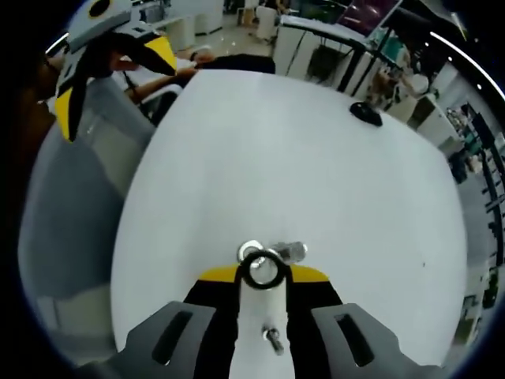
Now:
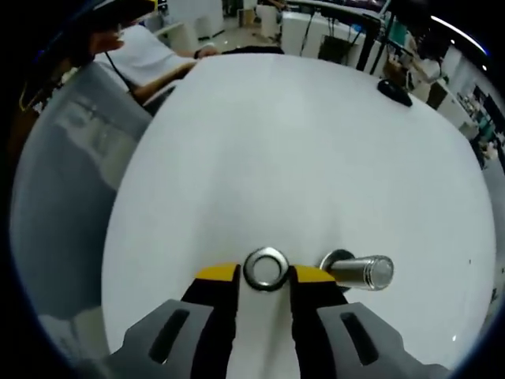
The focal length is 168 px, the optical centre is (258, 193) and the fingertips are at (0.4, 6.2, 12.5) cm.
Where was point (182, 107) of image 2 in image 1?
[181, 119]
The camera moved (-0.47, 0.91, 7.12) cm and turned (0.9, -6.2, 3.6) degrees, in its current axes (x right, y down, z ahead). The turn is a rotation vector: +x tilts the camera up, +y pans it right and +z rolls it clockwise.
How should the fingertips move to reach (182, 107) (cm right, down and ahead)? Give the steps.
Match in image 1: (181, 119)
Lens distortion: too large to triangulate
Depth ≈ 20.9 cm
Right of the camera ≈ -11.4 cm
Down from the camera ≈ -12.8 cm
From the fingertips = (right, down, depth) − fingertips = (-11.4, -12.8, 20.9) − (0.4, 6.2, 12.5) = (-11.8, -19.0, 8.4) cm
Between the fingers? no
